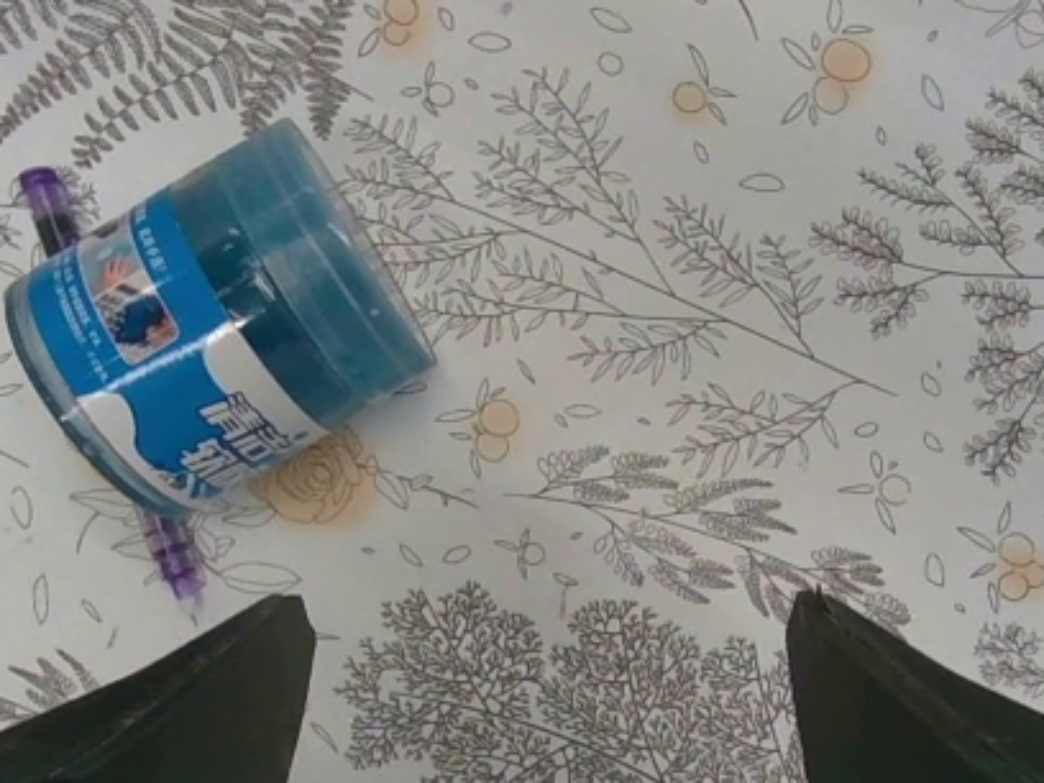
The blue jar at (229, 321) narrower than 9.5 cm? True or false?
True
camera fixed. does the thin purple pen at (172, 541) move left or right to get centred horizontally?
Right
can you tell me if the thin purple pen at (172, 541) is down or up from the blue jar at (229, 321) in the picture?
Down
